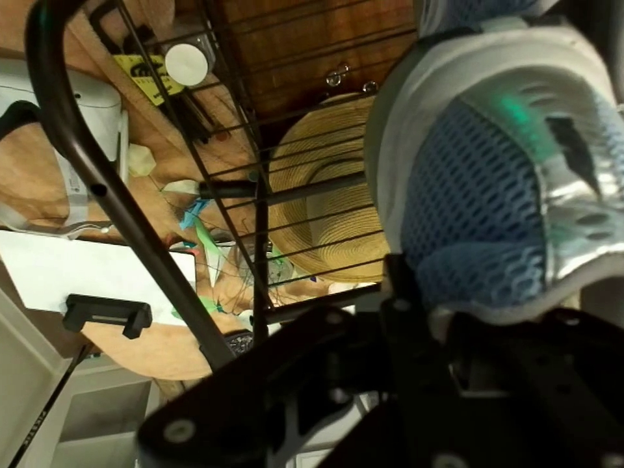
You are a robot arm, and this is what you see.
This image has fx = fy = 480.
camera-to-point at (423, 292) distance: 13.3cm
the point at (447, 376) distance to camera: 9.1cm
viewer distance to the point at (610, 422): 7.5cm
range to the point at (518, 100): 12.9cm
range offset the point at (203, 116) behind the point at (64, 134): 43.1cm
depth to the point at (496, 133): 12.6cm
